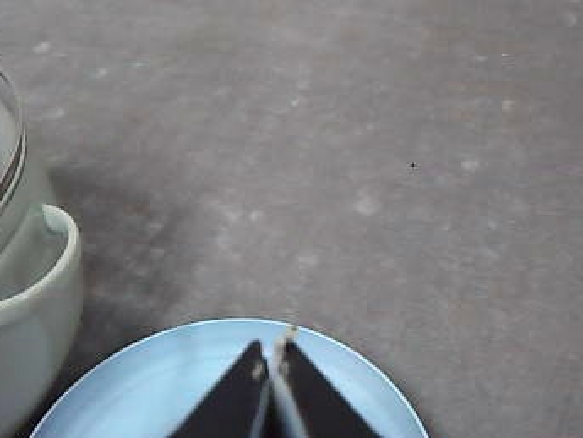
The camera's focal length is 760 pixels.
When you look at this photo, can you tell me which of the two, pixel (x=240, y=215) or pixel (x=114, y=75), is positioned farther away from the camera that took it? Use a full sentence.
Ranking pixel (x=240, y=215) and pixel (x=114, y=75) by depth, the farther comes out as pixel (x=114, y=75).
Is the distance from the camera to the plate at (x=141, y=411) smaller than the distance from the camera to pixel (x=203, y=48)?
yes
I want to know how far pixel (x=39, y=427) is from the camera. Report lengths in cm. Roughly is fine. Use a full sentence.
Pixel (x=39, y=427) lies at roughly 37 cm from the camera.
